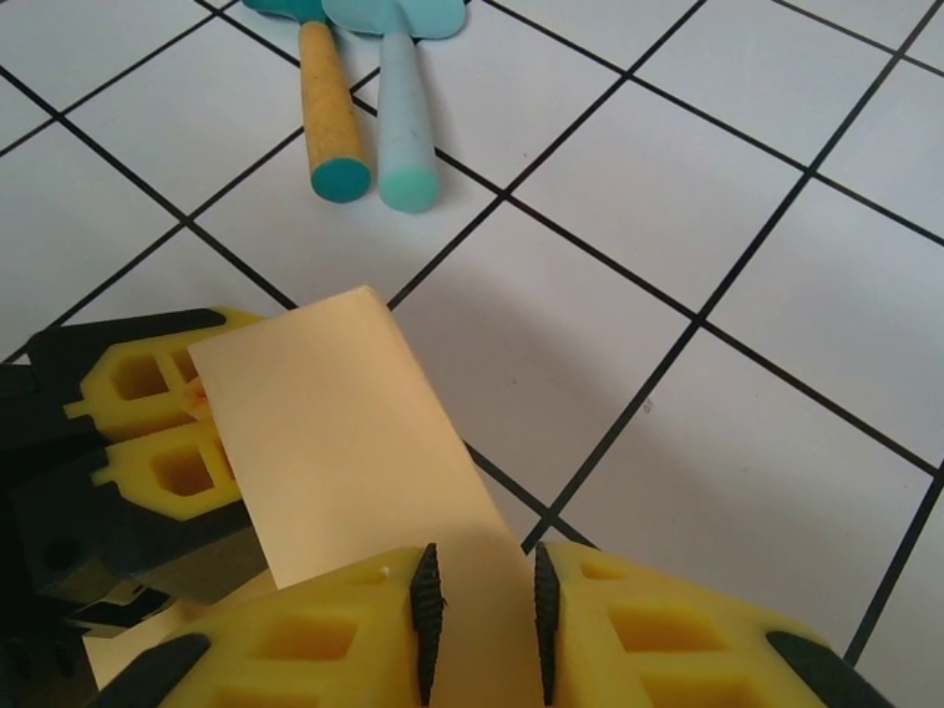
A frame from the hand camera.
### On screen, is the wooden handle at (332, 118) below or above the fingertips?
Above

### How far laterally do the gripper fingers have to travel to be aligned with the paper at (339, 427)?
Left 2.7 cm

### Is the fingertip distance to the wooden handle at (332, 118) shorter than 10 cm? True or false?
False

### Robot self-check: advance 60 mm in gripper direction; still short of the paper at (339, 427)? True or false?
False

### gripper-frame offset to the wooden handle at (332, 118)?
Left 6.3 cm, up 5.4 cm, forward 20.1 cm

